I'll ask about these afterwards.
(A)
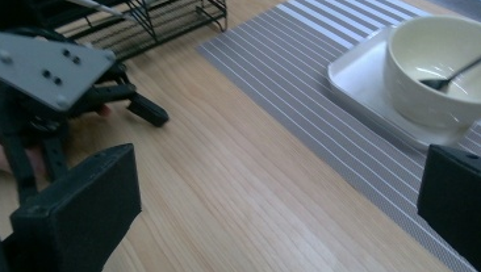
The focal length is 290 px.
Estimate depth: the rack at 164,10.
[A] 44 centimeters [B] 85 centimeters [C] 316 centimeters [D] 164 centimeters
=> [A]
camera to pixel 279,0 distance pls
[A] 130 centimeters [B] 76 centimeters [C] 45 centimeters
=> [C]
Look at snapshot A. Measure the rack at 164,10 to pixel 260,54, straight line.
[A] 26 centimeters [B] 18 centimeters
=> [B]
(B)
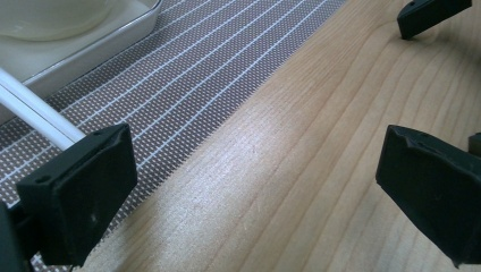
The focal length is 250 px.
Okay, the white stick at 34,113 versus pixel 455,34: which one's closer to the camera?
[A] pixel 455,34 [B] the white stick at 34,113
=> [B]
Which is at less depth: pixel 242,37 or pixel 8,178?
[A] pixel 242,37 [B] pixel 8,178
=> [B]
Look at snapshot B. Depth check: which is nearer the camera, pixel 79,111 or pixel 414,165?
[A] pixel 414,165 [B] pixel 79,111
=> [A]
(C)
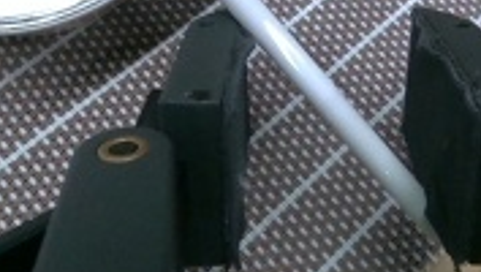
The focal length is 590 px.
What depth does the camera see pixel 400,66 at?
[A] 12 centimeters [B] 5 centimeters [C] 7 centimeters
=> [A]
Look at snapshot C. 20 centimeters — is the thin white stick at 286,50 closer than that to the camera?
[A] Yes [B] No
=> [A]
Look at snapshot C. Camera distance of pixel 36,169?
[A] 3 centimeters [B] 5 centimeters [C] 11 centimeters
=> [C]
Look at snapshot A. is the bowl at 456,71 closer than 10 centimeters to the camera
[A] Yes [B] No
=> [B]
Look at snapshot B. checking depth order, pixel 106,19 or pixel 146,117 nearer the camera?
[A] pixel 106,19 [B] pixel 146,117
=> [B]
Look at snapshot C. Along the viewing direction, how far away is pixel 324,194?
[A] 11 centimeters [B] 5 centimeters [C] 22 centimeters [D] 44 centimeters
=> [A]
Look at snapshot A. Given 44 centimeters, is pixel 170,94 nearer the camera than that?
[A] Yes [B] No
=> [A]
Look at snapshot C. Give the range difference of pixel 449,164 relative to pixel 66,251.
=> 2 centimeters
